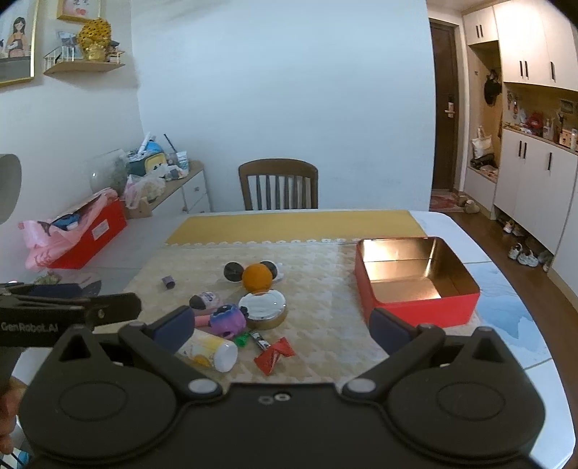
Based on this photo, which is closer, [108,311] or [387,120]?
[108,311]

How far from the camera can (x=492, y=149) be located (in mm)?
2200

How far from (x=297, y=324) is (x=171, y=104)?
1.37m

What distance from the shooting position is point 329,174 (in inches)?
54.04

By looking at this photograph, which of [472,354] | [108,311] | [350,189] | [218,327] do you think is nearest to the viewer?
[472,354]

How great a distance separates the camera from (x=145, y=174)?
1.07 m

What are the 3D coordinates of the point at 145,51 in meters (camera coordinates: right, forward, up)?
(-0.767, 1.055, 1.093)

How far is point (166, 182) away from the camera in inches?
46.19

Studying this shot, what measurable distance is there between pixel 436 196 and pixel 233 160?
2399 millimetres

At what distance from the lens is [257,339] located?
0.38 metres

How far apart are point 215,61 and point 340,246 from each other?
1175 mm

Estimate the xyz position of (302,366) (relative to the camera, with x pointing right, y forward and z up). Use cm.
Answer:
(2.6, 33.5, -16.0)

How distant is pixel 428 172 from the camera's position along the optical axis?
4.285 ft

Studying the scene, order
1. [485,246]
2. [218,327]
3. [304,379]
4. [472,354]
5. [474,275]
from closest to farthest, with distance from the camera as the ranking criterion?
[472,354] → [304,379] → [218,327] → [474,275] → [485,246]

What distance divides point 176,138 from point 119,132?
0.34 meters

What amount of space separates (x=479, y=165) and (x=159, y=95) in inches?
122.72

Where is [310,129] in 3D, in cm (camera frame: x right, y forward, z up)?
(13.9, 126.4, 59.1)

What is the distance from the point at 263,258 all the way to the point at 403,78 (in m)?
1.20

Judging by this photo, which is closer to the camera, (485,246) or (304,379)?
(304,379)

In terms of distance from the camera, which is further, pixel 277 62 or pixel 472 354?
pixel 277 62

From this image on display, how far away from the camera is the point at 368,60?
1.05m

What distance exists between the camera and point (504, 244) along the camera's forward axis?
1783 mm

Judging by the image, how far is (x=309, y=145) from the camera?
1.30m
